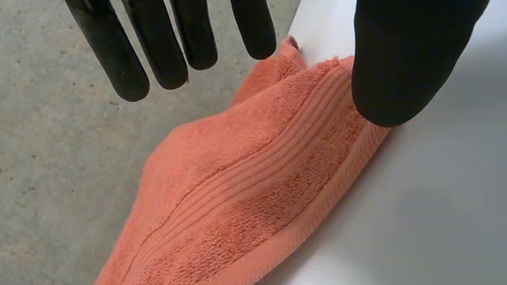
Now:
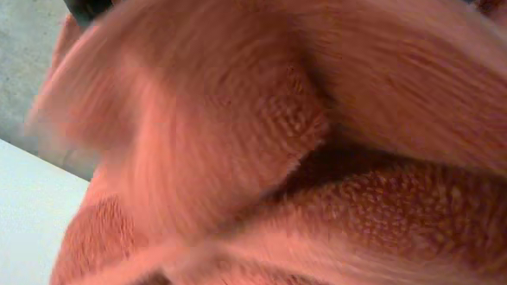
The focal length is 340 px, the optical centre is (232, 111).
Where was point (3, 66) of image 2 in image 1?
out of view
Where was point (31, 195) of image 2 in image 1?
out of view
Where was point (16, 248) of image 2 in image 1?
out of view
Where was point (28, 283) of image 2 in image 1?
out of view
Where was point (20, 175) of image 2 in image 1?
out of view
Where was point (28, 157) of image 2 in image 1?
out of view
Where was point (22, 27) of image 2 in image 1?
out of view
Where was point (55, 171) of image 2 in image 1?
out of view
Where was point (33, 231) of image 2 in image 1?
out of view
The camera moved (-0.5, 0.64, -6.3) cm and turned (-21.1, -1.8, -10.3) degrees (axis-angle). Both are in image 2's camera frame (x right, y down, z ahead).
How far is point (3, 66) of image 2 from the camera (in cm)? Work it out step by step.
Match in image 1: out of view, so can't triangulate
Depth ≈ 43.2 cm
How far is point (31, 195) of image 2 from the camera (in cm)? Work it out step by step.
Match in image 1: out of view, so can't triangulate
Depth ≈ 37.1 cm
